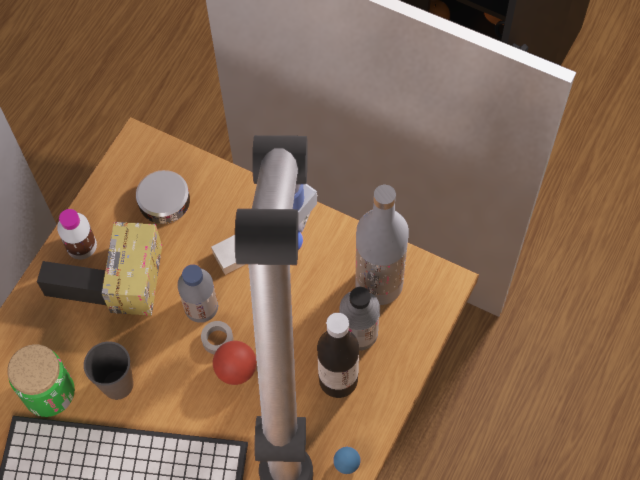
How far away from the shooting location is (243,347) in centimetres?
182.2

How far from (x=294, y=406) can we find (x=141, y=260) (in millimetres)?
435

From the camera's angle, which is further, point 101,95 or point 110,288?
point 101,95

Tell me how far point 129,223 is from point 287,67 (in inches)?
20.40

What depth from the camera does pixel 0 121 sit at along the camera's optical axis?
2.382 m

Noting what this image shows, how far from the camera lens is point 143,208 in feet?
6.419

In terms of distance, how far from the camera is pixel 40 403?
5.840ft

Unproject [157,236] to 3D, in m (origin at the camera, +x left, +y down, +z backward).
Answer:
(0.256, -0.006, -1.916)

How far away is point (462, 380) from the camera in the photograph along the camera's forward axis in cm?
267.0

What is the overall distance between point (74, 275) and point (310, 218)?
388mm

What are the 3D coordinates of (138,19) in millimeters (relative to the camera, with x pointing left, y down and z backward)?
(463, -563, -3105)

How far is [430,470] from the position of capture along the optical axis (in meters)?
2.584

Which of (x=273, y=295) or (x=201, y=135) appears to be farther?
(x=201, y=135)

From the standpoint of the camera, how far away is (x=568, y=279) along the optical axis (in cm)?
277.0

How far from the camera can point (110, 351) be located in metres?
1.812

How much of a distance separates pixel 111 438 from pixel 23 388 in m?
0.156
